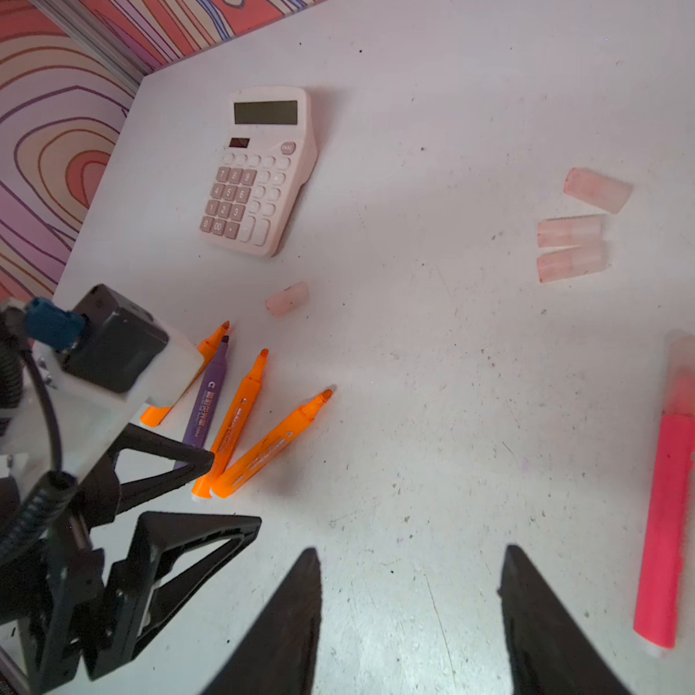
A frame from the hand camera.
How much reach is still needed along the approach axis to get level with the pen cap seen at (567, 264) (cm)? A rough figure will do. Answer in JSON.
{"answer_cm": 16}
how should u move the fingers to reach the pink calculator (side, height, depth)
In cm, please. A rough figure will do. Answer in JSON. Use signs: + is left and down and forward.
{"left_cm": 12, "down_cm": -8, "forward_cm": 35}
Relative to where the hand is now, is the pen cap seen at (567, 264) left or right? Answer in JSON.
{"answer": "right"}
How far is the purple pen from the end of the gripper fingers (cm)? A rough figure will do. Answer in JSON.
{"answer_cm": 30}
